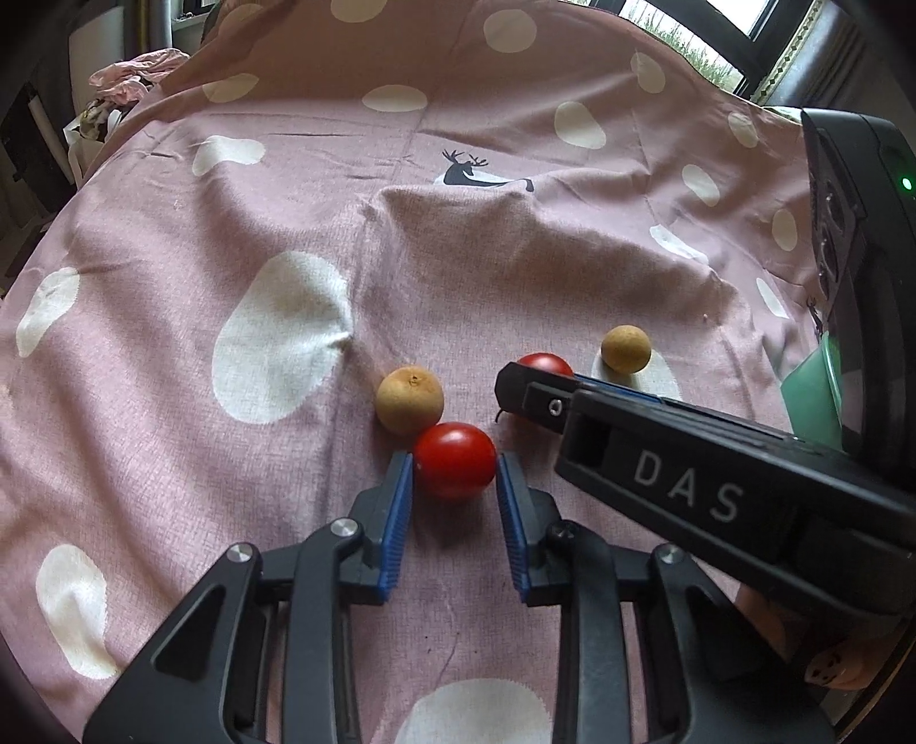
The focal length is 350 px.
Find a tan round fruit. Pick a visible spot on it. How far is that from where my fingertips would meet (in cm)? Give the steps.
Where the fingertips would meet: pixel (459, 466), depth ~ 13.1 cm
Tan round fruit: pixel (408, 399), depth ~ 12.1 cm
Forward = object depth - fingertip depth = 12.1 - 13.1 = -1.0 cm
Right of the fingertips ~ -1.8 cm
Down from the fingertips ~ -2.6 cm
Straight-line distance = sqrt(forward**2 + right**2 + down**2) = sqrt((-1.0)**2 + (-1.8)**2 + (-2.6)**2) = 3.3 cm
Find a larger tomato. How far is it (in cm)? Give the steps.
Location: (453, 455)
Edges: (414, 462), (496, 462)
Size in the image = 496 - 414 = 82 px
Actual size ~ 2.7 cm
Depth = focal length * actual size / size in the image = 350 * 2.7 / 82 = 11.5 cm
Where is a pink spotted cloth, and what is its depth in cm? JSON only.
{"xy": [275, 238], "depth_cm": 12.8}
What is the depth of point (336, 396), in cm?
10.8
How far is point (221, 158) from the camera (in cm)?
16.6
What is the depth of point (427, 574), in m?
0.113
